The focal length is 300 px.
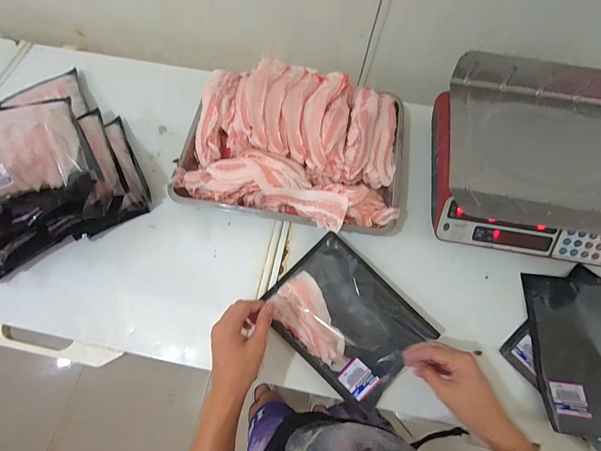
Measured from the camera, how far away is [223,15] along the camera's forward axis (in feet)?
2.206

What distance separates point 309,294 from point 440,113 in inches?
17.74

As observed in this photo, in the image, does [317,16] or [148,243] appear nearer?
[148,243]

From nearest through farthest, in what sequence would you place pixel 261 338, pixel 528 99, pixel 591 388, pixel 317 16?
pixel 261 338, pixel 591 388, pixel 528 99, pixel 317 16

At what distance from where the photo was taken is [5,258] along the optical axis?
20.59 inches

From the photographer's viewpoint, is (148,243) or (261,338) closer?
(261,338)

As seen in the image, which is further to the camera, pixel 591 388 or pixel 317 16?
pixel 317 16

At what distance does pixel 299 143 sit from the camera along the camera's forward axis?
58.0cm

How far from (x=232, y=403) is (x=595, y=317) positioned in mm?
617

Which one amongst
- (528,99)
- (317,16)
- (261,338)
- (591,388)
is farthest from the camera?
(317,16)

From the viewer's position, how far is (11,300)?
0.544 metres

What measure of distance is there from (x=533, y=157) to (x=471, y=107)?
148mm

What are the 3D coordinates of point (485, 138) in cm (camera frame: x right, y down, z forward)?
(34.6, -16.3, 56.2)

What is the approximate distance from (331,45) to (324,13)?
2.46 inches

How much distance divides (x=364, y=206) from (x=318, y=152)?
5.31 inches

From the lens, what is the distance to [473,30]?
614mm

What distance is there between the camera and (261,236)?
590 mm

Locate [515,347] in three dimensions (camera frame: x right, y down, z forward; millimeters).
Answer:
(369, 210, 517)

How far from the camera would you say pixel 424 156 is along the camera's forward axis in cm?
64.2

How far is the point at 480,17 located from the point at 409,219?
1.385 ft

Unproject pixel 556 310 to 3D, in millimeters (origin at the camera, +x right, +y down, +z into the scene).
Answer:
(451, 150, 531)

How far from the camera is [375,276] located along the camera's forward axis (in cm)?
52.9

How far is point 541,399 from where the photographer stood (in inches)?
18.63
